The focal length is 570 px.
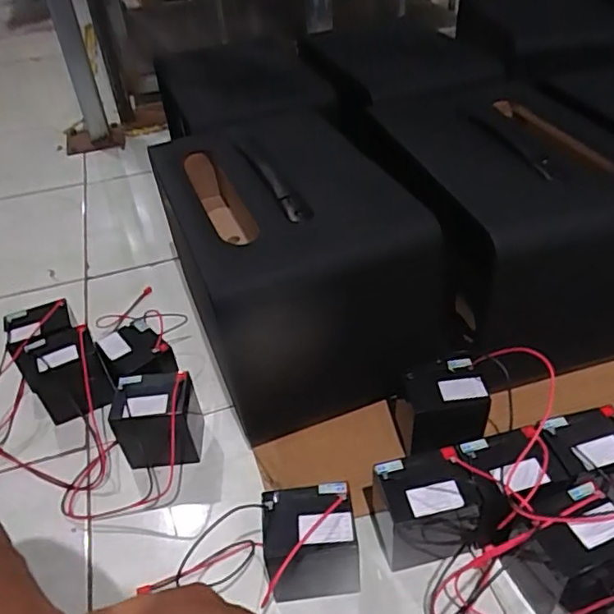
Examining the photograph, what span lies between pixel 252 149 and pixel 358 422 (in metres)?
0.412

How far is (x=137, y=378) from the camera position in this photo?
713mm

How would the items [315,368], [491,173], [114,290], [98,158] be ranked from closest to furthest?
[315,368] → [114,290] → [491,173] → [98,158]

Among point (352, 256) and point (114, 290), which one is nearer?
point (352, 256)

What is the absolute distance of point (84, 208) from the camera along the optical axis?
1.278 metres

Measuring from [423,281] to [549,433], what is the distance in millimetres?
218

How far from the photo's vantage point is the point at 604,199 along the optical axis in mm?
623

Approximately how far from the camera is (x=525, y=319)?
0.738 metres

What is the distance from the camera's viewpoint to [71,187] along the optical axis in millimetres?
1284

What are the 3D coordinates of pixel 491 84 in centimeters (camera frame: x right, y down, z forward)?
(31.6, -38.1, 97.8)

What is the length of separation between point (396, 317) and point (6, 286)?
0.715 metres

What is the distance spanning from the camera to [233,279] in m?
0.647

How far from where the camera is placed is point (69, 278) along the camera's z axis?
1.049 metres

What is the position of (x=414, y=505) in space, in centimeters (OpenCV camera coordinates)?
(10.4, 19.3, 55.6)

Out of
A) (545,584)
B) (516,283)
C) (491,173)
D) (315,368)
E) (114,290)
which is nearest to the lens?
(545,584)

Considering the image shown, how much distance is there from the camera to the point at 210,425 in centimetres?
77.0

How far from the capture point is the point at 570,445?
0.589m

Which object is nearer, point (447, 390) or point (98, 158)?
point (447, 390)

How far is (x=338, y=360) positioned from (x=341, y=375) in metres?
0.028

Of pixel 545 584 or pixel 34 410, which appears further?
pixel 34 410

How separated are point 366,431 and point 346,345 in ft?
0.379

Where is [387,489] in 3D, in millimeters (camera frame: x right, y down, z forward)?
(82, 185, 578)

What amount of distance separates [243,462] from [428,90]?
2.158 feet
